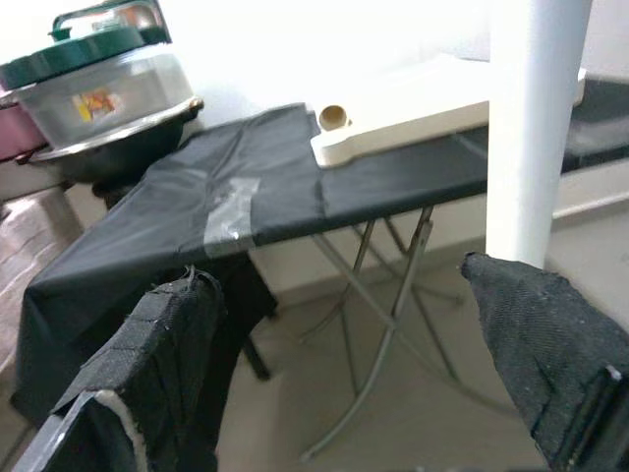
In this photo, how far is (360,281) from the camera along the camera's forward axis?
76.2 cm

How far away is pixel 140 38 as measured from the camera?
91.5 cm

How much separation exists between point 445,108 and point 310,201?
25.5 cm

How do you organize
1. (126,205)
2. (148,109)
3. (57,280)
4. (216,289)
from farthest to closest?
(148,109) > (126,205) > (57,280) > (216,289)

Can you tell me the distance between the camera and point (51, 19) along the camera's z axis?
0.973m

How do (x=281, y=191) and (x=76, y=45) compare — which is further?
(x=76, y=45)

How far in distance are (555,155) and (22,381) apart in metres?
0.569

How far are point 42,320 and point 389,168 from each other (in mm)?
442

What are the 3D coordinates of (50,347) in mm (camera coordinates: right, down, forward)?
(-316, 125, 466)

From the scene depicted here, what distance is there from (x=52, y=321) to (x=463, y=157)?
1.686 ft

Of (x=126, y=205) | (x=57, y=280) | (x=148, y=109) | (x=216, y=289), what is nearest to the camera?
(x=216, y=289)

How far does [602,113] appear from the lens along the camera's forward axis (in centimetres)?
48.0

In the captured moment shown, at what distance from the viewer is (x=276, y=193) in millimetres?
501

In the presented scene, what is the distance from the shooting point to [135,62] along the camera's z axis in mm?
846

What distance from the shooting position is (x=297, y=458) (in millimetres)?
920

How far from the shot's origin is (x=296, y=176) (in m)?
0.541

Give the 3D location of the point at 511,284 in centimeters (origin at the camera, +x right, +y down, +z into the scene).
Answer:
(4.2, 1.0, 8.8)

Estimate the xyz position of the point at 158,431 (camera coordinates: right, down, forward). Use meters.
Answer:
(-0.028, 0.033, 0.070)

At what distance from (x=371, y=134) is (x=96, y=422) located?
537mm

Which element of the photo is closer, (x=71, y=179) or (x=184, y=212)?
(x=184, y=212)

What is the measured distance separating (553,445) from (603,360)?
0.024 m

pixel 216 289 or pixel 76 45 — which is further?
pixel 76 45

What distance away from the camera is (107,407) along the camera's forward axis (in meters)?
0.060
